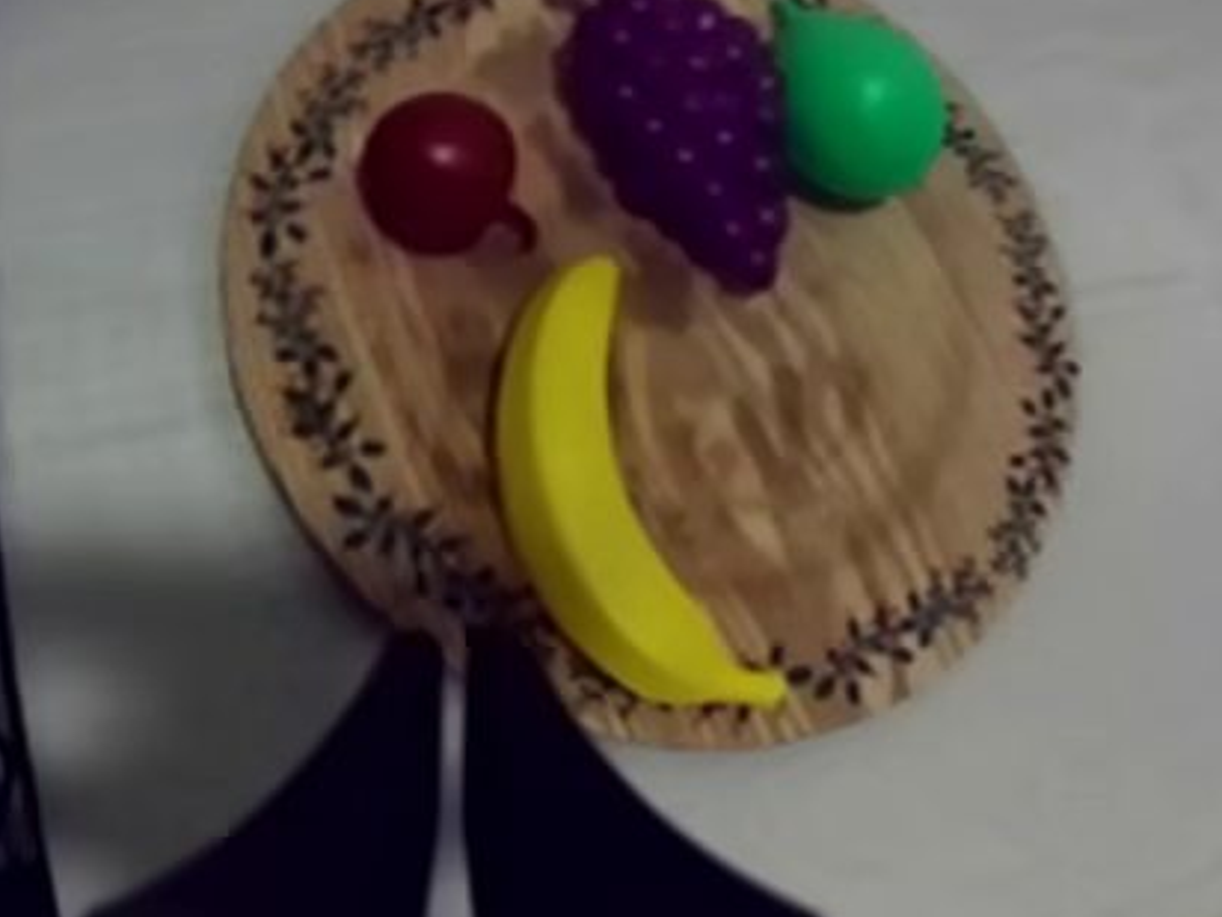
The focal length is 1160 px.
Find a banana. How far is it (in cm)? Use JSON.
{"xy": [621, 606], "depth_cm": 30.4}
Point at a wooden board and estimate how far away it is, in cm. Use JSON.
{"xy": [843, 408], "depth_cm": 37.6}
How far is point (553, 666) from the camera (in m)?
0.327
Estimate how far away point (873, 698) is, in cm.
34.2
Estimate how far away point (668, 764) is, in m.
0.335
